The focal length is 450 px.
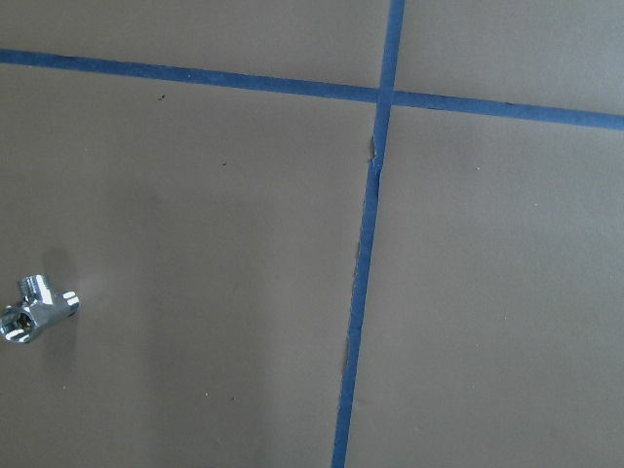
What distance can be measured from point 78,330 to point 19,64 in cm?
20.0

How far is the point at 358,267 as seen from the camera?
33.4cm

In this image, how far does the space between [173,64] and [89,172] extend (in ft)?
0.327

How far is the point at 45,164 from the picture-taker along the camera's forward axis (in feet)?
1.087

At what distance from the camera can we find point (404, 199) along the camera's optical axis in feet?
1.078

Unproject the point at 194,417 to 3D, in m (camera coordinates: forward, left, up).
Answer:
(0.347, 0.091, -0.143)

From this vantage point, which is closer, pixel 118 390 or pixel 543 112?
pixel 543 112

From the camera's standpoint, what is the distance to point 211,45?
1.055 ft

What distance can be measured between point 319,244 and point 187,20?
0.185 m

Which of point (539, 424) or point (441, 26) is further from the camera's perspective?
point (539, 424)

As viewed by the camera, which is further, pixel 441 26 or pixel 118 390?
pixel 118 390

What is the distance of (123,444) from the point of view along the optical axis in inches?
13.78

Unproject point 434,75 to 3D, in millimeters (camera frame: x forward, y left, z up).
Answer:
(320, -86, 112)

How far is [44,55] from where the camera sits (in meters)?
0.324

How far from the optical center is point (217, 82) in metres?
0.324

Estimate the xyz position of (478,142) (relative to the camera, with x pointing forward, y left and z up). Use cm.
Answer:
(32.4, -11.8, 6.4)

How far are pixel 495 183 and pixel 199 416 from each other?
11.14 inches

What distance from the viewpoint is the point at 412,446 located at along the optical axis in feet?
1.134

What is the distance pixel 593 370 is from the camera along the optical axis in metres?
0.338

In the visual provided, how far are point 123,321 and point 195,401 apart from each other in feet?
0.270

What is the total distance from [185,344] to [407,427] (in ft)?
0.591
